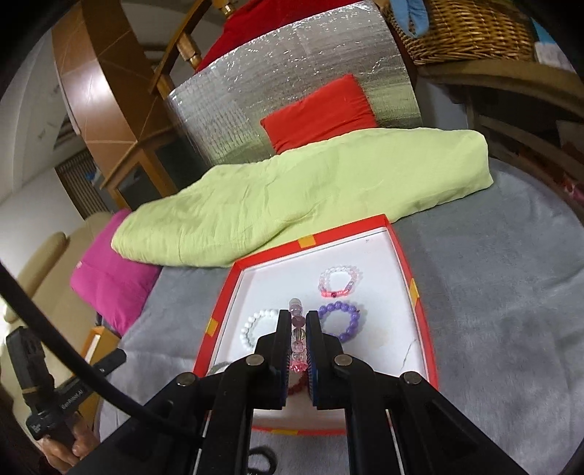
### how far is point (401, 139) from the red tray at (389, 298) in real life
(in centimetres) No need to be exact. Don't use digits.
twenty-nine centimetres

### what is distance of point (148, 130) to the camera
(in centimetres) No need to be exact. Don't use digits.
seventy-three centimetres

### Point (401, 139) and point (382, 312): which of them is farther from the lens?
point (401, 139)

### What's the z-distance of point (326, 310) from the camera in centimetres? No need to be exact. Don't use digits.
twenty-six centimetres

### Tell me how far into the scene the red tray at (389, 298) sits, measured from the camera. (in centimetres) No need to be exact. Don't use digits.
twenty-three centimetres

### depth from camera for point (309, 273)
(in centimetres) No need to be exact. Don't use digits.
thirty-two centimetres

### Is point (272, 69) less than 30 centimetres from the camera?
no

